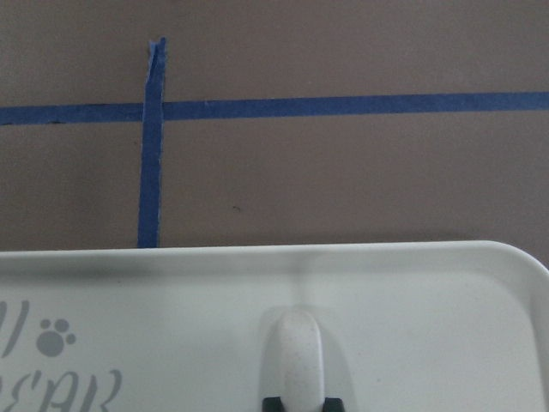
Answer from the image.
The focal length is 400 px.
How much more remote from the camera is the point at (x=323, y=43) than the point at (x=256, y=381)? ~4.4 cm.
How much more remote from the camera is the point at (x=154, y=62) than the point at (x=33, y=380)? ~4.2 cm.
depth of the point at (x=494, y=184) ~19.1 cm.
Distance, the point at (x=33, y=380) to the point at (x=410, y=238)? ~17.3 cm.
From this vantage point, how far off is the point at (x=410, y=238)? ~18.4 cm.
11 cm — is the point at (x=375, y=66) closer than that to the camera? No.
